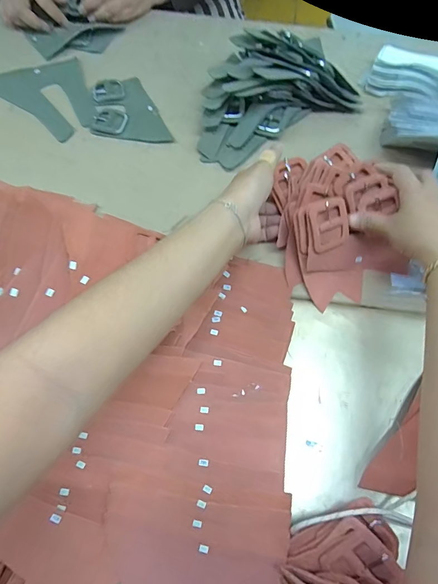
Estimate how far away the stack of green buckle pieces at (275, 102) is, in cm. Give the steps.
Edge pixels: (200, 159), (354, 87)
Physical size ≈ 23.7 cm
Size in the image = √((354 - 200)² + (159 - 87)²) = 170 px
Focal length ≈ 370 px
Distance from the camera = focal length × physical size / size in the image = 370 × 23.7 / 170 = 51.6 cm
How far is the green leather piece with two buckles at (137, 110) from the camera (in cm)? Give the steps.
Edge pixels: (90, 129), (168, 129)
Physical size ≈ 11.5 cm
Size in the image = 168 - 90 = 78 px
Distance from the camera = focal length × physical size / size in the image = 370 × 11.5 / 78 = 54.6 cm
